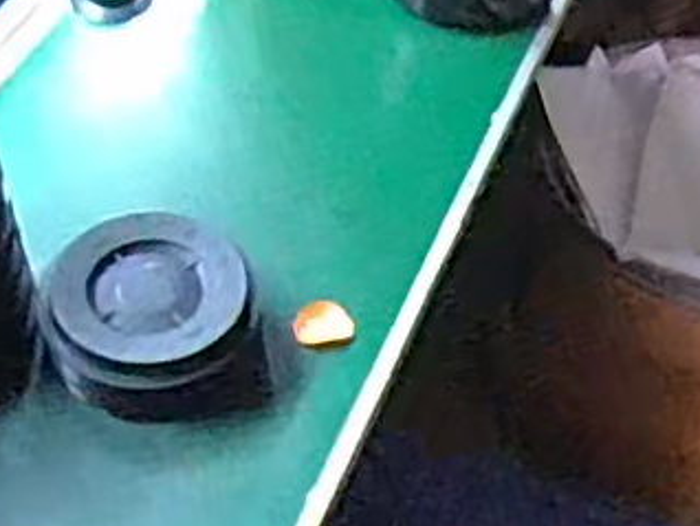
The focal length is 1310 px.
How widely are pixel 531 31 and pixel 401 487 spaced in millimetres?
376

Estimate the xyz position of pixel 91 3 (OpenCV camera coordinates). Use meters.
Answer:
(-0.194, -0.195, 0.973)

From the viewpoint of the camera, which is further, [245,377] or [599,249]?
[599,249]

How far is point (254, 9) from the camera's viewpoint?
104.6 cm

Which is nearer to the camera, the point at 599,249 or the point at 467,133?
the point at 467,133

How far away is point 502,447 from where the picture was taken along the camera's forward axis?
1.149 meters

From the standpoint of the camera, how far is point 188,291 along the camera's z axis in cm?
74.5

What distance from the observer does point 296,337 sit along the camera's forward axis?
771 millimetres

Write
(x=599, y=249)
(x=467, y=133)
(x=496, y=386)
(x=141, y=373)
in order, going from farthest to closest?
(x=599, y=249) → (x=496, y=386) → (x=467, y=133) → (x=141, y=373)

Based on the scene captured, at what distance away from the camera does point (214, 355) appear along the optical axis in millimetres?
732

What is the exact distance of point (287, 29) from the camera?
1.043 meters

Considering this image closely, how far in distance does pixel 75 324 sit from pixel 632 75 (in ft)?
3.274

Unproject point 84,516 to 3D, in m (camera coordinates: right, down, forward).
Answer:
(-0.140, 0.133, 0.690)

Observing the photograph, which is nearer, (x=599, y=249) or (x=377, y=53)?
(x=377, y=53)

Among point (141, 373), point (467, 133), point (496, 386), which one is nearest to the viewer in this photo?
point (141, 373)

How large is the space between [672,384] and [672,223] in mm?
302

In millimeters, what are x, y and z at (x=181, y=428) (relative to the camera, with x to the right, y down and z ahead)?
(-93, 91, 721)

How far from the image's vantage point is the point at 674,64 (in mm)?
1553

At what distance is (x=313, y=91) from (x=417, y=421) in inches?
11.16

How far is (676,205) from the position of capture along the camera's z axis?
1.583 meters

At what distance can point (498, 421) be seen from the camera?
1155 mm

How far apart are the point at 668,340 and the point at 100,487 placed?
80.7cm

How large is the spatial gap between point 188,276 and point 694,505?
755 mm
